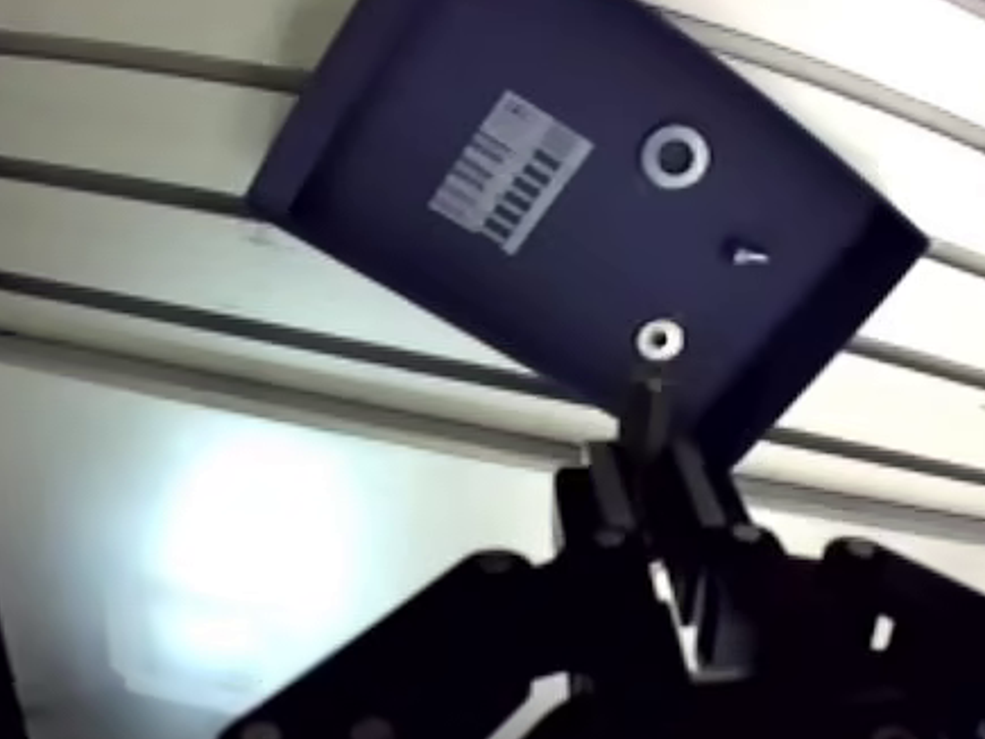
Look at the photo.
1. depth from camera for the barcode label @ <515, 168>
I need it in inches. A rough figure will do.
Somewhere near 12 in.
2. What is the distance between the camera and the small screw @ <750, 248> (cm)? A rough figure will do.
That's 31 cm.
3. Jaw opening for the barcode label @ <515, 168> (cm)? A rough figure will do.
4 cm or so.
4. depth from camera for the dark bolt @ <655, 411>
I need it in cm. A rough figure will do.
That's 17 cm.
